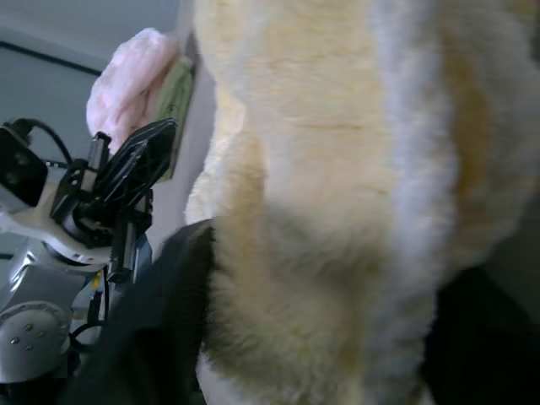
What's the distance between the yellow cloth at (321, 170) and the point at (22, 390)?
13.1 inches

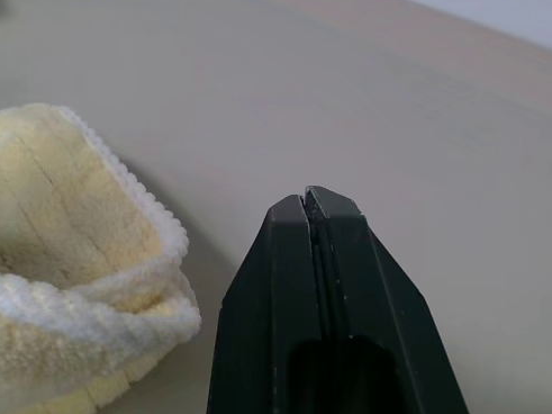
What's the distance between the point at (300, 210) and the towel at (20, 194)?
4.7 inches

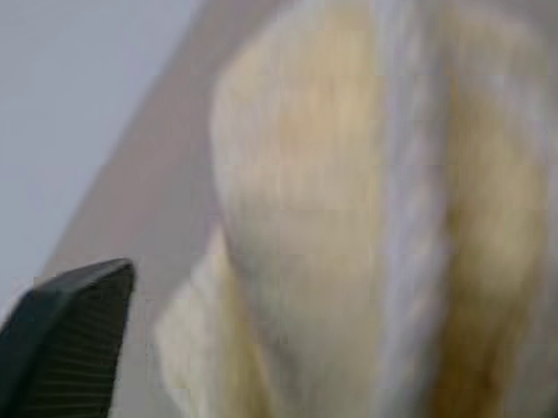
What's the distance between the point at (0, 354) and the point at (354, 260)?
1.8 inches

